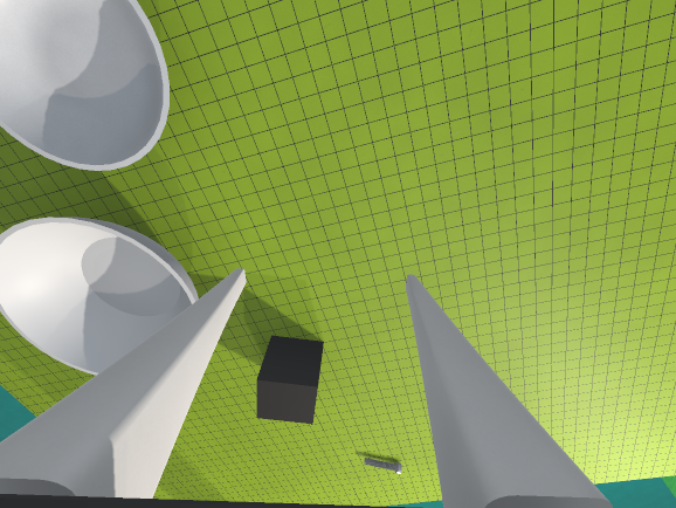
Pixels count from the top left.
(1) how far till the fingertips are even with the block
Solution: 4.6 cm
(2) What is the remaining forward travel for the fingers to reach the bowl at (x=69, y=61)?
Solution: 7.7 cm
(3) Where's the bowl at (x=84, y=288) relative to you, gripper frame, all three ways?
Solution: Left 18.1 cm / down 6.2 cm / forward 7.9 cm
(4) Distance from the end of the fingers to the bolt, please.
Solution: 29.0 cm
(5) Is the gap between the fingertips and point (x=277, y=311) smaller than 8 cm?
Solution: No
